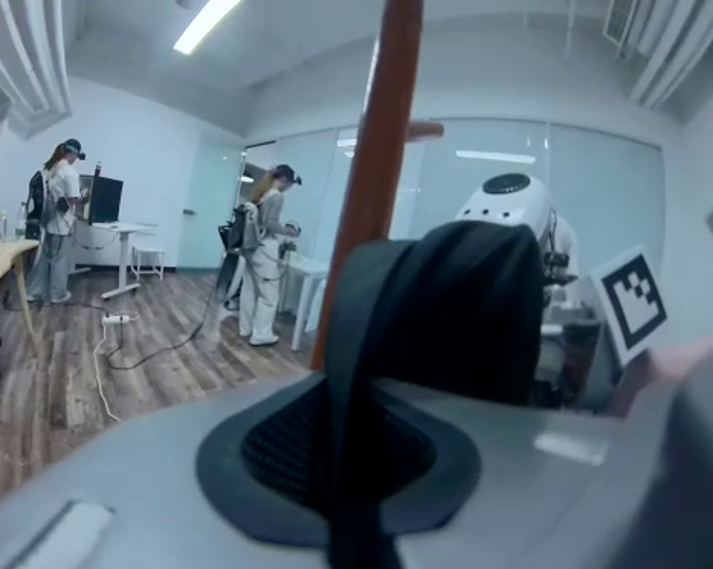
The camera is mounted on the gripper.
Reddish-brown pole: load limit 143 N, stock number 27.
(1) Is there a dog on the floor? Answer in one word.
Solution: No
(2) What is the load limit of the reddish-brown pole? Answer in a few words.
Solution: 143 N
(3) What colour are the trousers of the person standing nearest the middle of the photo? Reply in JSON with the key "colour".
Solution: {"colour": "white"}
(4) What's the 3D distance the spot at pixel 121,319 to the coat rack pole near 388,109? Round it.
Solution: 2.6 metres.
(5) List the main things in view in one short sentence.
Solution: There are two people wearing headgear and backpacks, a reddish-brown pole, black fabric, a black-and-white square marker, tables, a stool, a black screen and cables on a wood-look floor.
